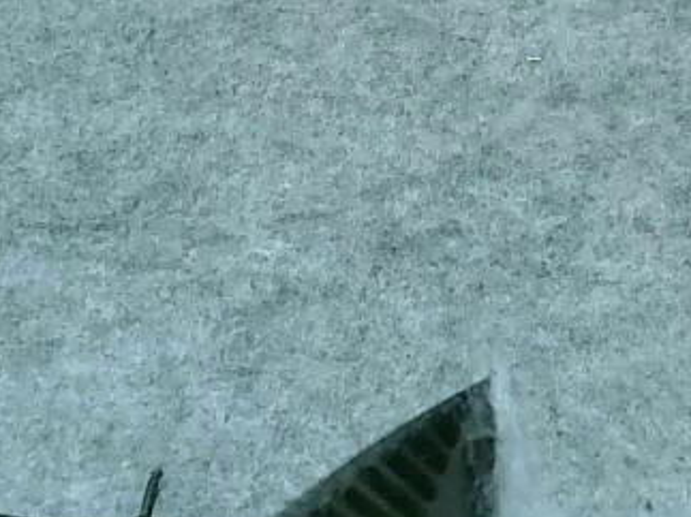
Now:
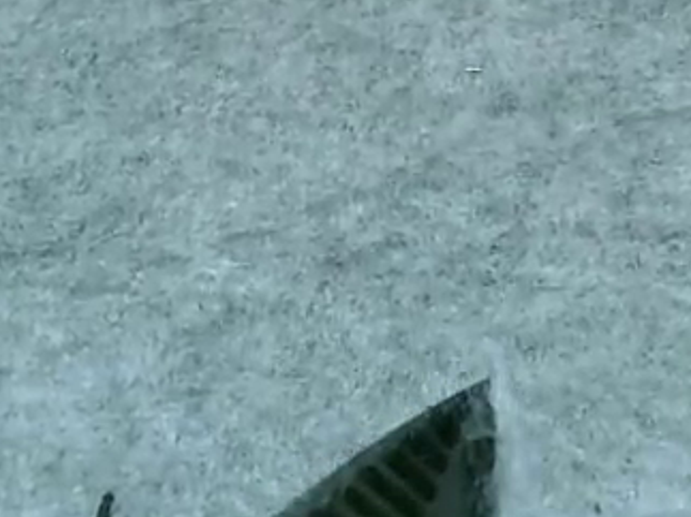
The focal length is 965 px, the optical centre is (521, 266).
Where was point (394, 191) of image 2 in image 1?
[450, 178]
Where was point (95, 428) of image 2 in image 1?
[144, 403]
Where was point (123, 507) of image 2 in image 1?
[171, 483]
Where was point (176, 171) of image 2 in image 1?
[231, 151]
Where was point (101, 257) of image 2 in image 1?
[155, 233]
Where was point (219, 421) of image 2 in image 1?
[269, 402]
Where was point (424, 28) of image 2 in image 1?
[485, 16]
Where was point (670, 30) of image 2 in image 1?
out of view
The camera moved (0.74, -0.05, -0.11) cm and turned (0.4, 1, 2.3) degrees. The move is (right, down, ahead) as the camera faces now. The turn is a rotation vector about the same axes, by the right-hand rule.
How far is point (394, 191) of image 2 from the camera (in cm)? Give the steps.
Same point in image 1: (450, 178)
Lens distortion: small
With the camera's turn undone = (450, 178) rotated by (-0.4, -1, -2.3) degrees = (430, 188)
Disparity in x = 430 - 394 = 36 px
Pixels from centre = 430 - 521 = -91 px
Depth = (focal length * move right - pixels from centre * move ahead) / disparity = (965 * 0.74 - (-91) * (-0.11)) / 36 = (714.1 - 10.01) / 36 = 704.09 / 36 = 19.6 cm
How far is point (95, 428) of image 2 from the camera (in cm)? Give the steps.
Same point in image 1: (144, 403)
Lens distortion: small
With the camera's turn undone = (144, 403) rotated by (-0.4, -1, -2.3) degrees = (130, 426)
Disparity in x = 130 - 95 = 35 px
Pixels from centre = 130 - 521 = -391 px
Depth = (focal length * move right - pixels from centre * move ahead) / disparity = (965 * 0.74 - (-391) * (-0.11)) / 35 = (714.1 - 43.01) / 35 = 671.09 / 35 = 19.2 cm
